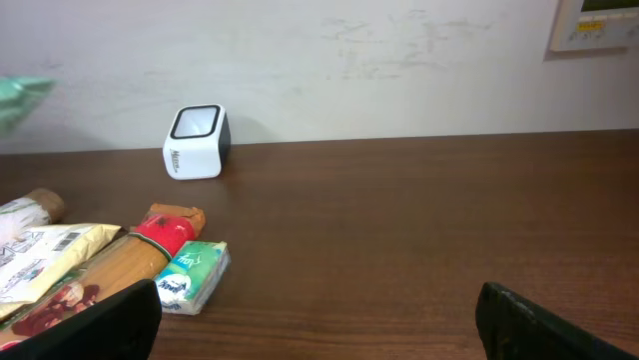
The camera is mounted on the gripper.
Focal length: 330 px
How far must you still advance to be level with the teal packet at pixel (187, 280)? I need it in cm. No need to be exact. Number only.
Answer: 16
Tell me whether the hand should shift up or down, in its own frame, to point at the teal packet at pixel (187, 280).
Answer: down
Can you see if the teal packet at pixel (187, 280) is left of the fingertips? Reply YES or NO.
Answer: YES.
